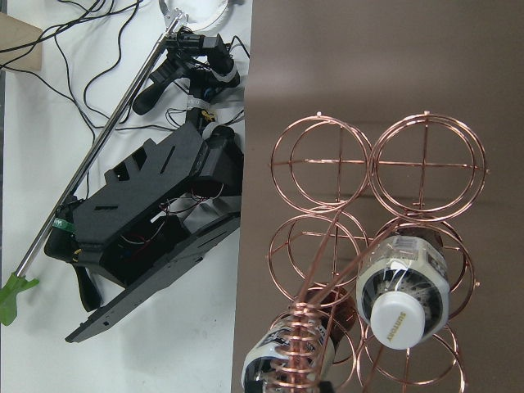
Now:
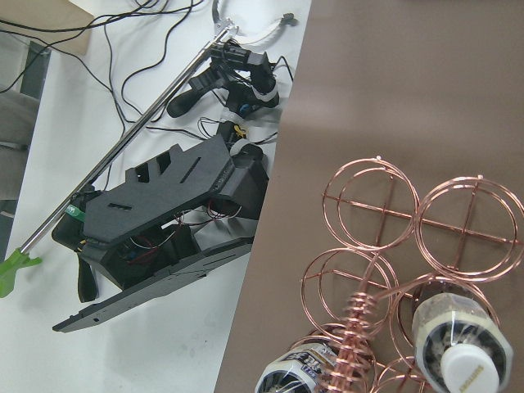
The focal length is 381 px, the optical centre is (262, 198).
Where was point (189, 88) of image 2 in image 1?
[151, 82]
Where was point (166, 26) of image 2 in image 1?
[116, 26]
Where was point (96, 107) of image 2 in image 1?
[62, 120]
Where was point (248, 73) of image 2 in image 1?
[205, 57]
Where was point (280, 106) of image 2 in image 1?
[242, 85]
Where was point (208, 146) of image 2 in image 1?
[180, 134]
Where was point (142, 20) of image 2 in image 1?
[91, 24]
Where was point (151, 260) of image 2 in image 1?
[147, 254]
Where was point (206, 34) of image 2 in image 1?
[158, 27]
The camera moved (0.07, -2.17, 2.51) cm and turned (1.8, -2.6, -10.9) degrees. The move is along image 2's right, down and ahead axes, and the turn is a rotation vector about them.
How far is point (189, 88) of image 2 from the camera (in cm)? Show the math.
In image 1: (151, 82)
Lens distortion: small
With the camera's turn undone = (151, 82) rotated by (-1.8, 2.6, 10.9) degrees = (193, 79)
Parallax in y = 79 - 88 = -9 px, too small to triangulate
Depth: about 71.2 cm
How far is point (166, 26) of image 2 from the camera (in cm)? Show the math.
In image 1: (116, 26)
Lens distortion: small
With the camera's turn undone = (116, 26) rotated by (-1.8, 2.6, 10.9) degrees = (170, 20)
Parallax in y = 20 - 26 = -6 px, too small to triangulate
Depth: about 76.2 cm
